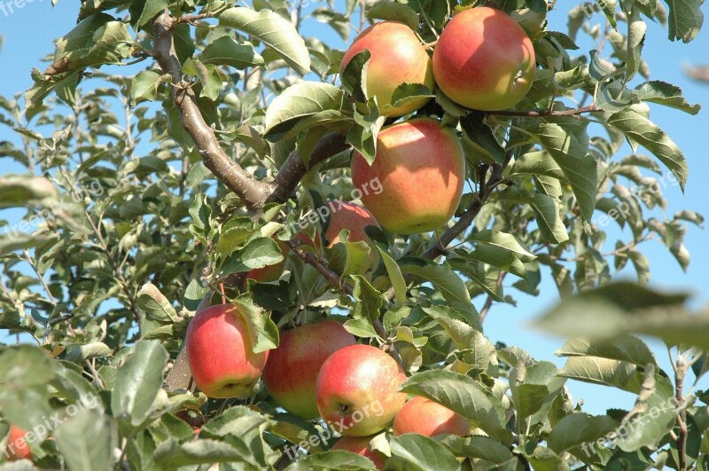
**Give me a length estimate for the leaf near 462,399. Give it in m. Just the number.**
0.08

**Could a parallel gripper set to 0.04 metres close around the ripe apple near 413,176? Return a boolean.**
False

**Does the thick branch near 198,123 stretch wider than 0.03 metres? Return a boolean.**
False

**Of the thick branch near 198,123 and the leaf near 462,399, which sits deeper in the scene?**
thick branch

